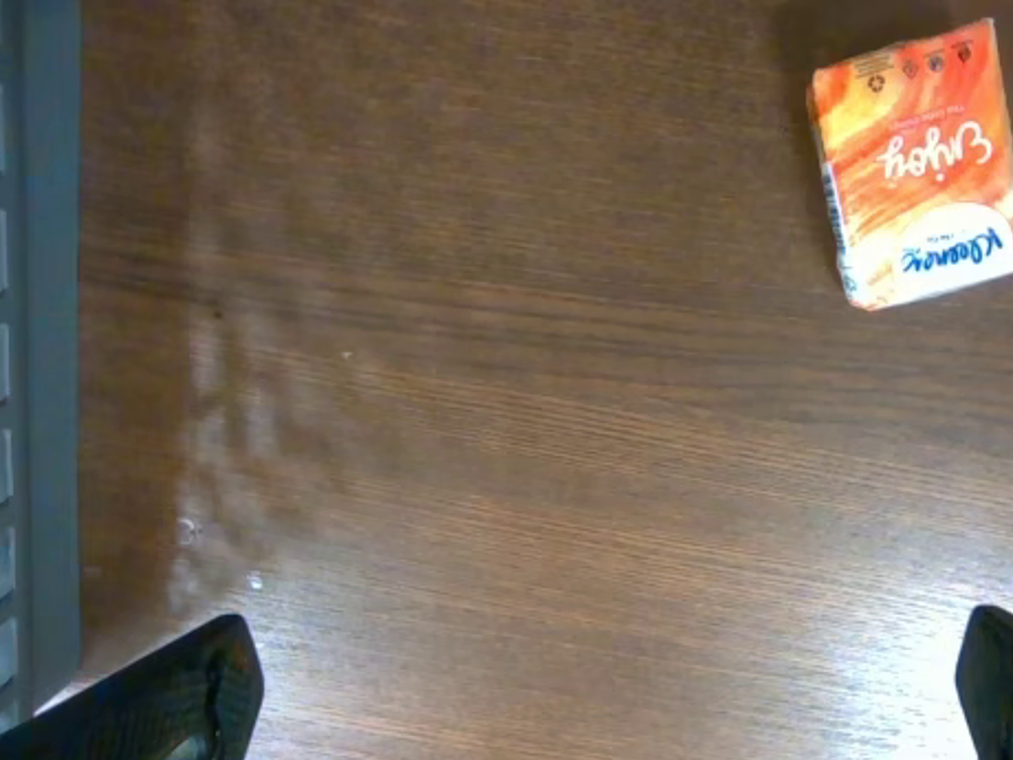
Quick one: is the orange packet under 4 centimeters wide?
[A] Yes
[B] No
[B]
